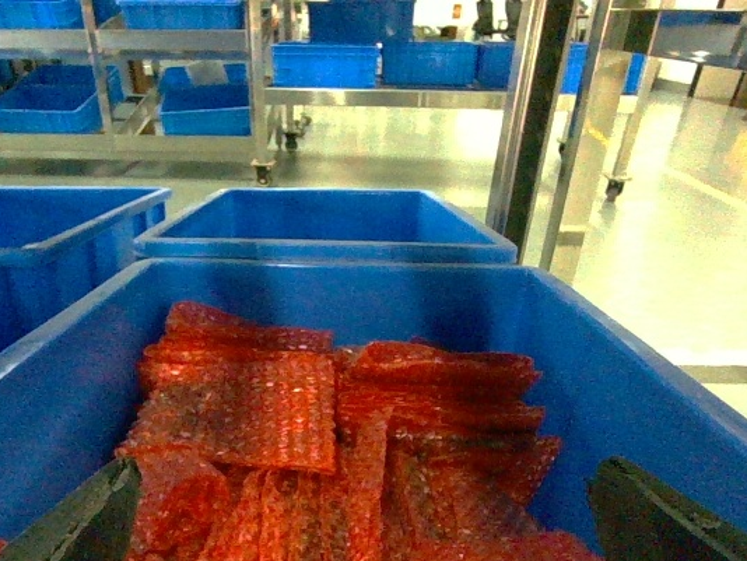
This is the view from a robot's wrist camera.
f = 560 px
Q: Sideways, where's the blue bin at (35,419) compared to the fingertips? No need to be exact.
A: Left by 0.16 m
Q: How much more forward travel do the fingers need to be level with the blue bin at (35,419)? No need to be exact.
A: Around 0.16 m
